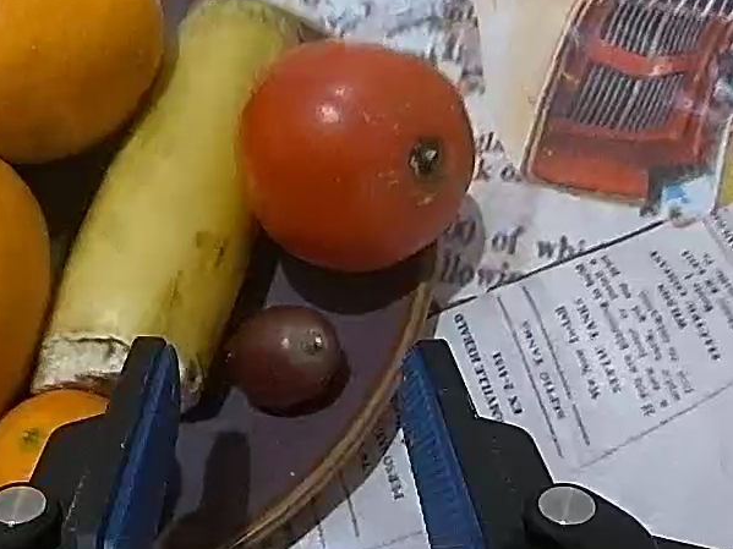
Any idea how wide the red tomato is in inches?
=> I'd estimate 1.8 inches.
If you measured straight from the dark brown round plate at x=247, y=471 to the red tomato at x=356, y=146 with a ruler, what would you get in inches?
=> Straight line: 2.6 inches.
